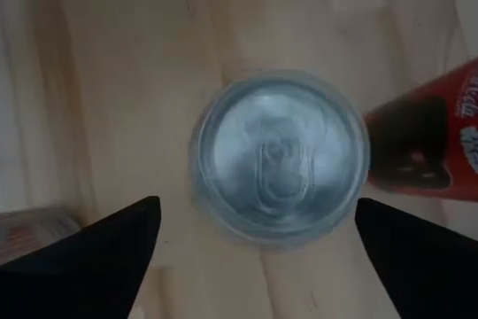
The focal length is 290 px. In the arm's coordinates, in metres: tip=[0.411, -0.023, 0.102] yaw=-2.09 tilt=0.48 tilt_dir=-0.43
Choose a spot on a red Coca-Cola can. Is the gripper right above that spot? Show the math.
Red Coca-Cola can: at (443, 131)
Spot straight below the gripper: (256, 206)
Offset right in the image ≈ 0.073 m
Offset up in the image ≈ 0.031 m
Image right, in the arm's axes = (cos(yaw), sin(yaw)) = (cos(-2.09), sin(-2.09)) = (-0.496, -0.868)
Image up, in the arm's axes = (-sin(yaw), cos(yaw)) = (0.868, -0.496)
Move = offset right × image right + offset up × image up = 0.073 × (-0.496, -0.868) + 0.031 × (0.868, -0.496) = (-0.009, -0.079) m
New position = tip + move = (0.411, -0.023) + (-0.009, -0.079) = (0.402, -0.102) m
Length of the move = √((-0.009)² + (-0.079)²) = 0.080 m
Lined up (within 0.02 m)? 0.080 ≥ 0.02, so no
